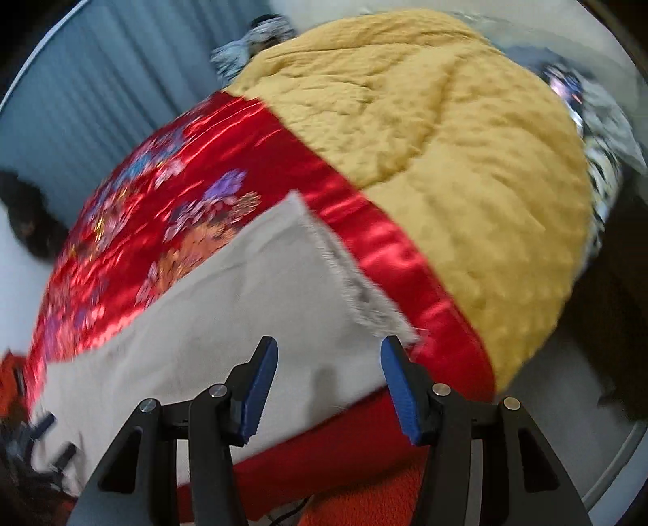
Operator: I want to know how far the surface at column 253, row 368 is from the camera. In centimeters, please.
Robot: 8.8
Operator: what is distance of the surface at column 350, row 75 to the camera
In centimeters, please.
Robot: 37.3
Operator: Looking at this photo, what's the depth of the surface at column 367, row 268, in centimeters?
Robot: 14.8
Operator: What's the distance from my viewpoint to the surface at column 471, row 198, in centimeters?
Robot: 13.3
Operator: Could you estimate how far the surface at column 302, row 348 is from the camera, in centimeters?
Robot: 13.5
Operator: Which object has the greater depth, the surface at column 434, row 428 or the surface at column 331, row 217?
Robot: surface at column 331, row 217
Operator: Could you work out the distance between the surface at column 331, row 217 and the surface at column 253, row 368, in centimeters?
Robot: 12.3
